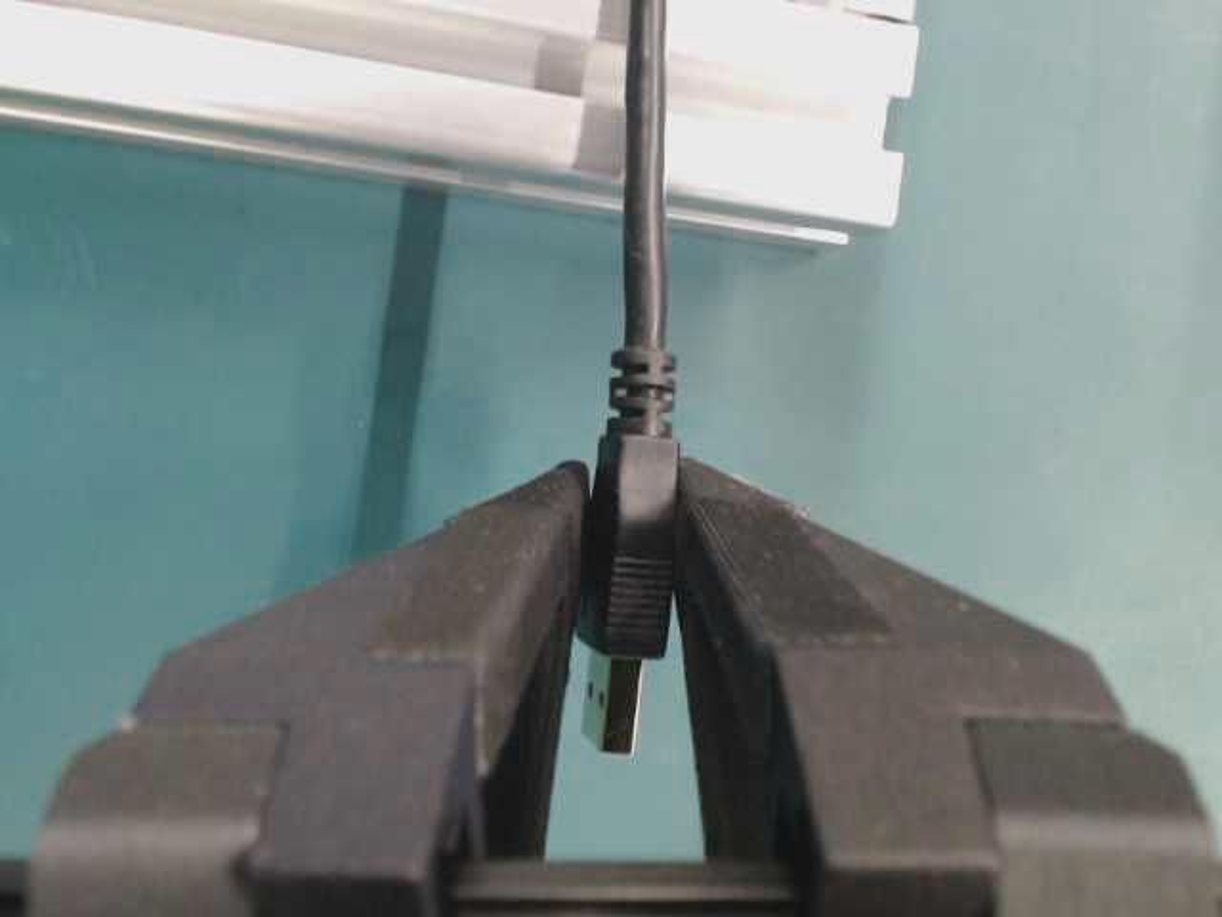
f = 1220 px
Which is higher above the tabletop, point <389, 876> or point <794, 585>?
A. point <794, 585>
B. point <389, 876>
B
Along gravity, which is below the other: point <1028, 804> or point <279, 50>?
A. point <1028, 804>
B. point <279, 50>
B
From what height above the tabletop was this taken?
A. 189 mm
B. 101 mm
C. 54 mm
A
